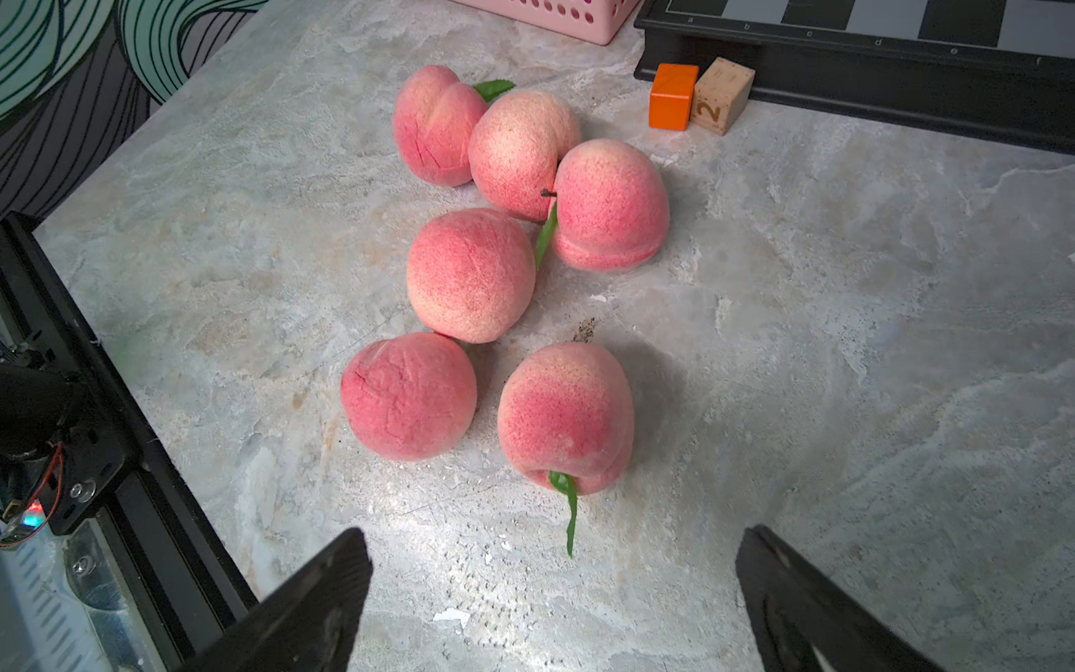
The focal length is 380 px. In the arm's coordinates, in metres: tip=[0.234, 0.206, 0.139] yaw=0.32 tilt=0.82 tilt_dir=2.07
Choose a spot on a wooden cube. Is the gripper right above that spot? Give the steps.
Wooden cube: at (722, 89)
Spot straight below the gripper: (593, 505)
Gap right in the image ~ 0.100 m
Gap up in the image ~ 0.251 m
Image right, in the arm's axes = (cos(yaw), sin(yaw)) = (cos(0.32), sin(0.32)) = (0.949, 0.315)
Image up, in the arm's axes = (-sin(yaw), cos(yaw)) = (-0.315, 0.949)
Move = gap right * image right + gap up * image up = 0.100 * (0.949, 0.315) + 0.251 * (-0.315, 0.949) = (0.016, 0.270) m
New position = tip + move = (0.234, 0.206) + (0.016, 0.270) = (0.250, 0.476) m
Length of the move = sqrt(0.016**2 + 0.270**2) = 0.270 m
Lined up (within 0.02 m)? 0.270 >= 0.02, so no
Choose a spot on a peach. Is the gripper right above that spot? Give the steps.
Peach: at (409, 388)
Spot straight below the gripper: (593, 505)
Gap right in the image ~ -0.086 m
Gap up in the image ~ 0.055 m
Image right, in the arm's axes = (cos(yaw), sin(yaw)) = (cos(0.32), sin(0.32)) = (0.949, 0.315)
Image up, in the arm's axes = (-sin(yaw), cos(yaw)) = (-0.315, 0.949)
Move = gap right * image right + gap up * image up = -0.086 * (0.949, 0.315) + 0.055 * (-0.315, 0.949) = (-0.099, 0.025) m
New position = tip + move = (0.234, 0.206) + (-0.099, 0.025) = (0.135, 0.231) m
Length of the move = sqrt((-0.099)**2 + 0.025**2) = 0.102 m
Lined up (within 0.02 m)? 0.102 >= 0.02, so no
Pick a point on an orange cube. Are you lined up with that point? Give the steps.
Orange cube: at (673, 82)
Spot straight below the gripper: (593, 505)
Gap right in the image ~ 0.069 m
Gap up in the image ~ 0.265 m
Image right, in the arm's axes = (cos(yaw), sin(yaw)) = (cos(0.32), sin(0.32)) = (0.949, 0.315)
Image up, in the arm's axes = (-sin(yaw), cos(yaw)) = (-0.315, 0.949)
Move = gap right * image right + gap up * image up = 0.069 * (0.949, 0.315) + 0.265 * (-0.315, 0.949) = (-0.018, 0.273) m
New position = tip + move = (0.234, 0.206) + (-0.018, 0.273) = (0.216, 0.479) m
Length of the move = sqrt((-0.018)**2 + 0.273**2) = 0.274 m
Lined up (within 0.02 m)? 0.274 >= 0.02, so no
